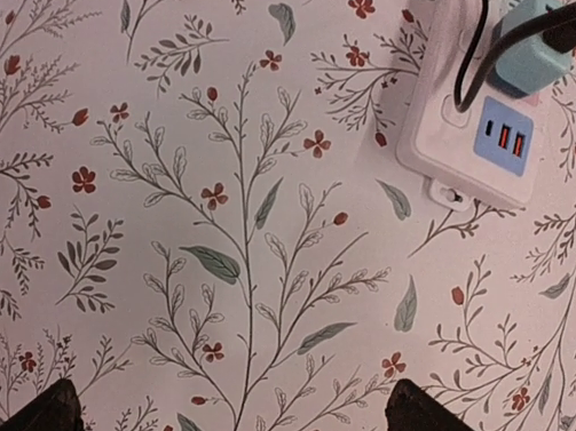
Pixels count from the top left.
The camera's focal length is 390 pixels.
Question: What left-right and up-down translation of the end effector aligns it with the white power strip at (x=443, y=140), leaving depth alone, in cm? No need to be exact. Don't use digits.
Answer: right by ten centimetres, then up by four centimetres

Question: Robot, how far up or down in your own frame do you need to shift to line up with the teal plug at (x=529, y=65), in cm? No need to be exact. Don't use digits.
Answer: up by nine centimetres

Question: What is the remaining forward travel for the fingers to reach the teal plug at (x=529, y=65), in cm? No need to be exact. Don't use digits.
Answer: nine centimetres

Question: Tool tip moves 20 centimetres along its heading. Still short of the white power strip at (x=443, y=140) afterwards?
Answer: no

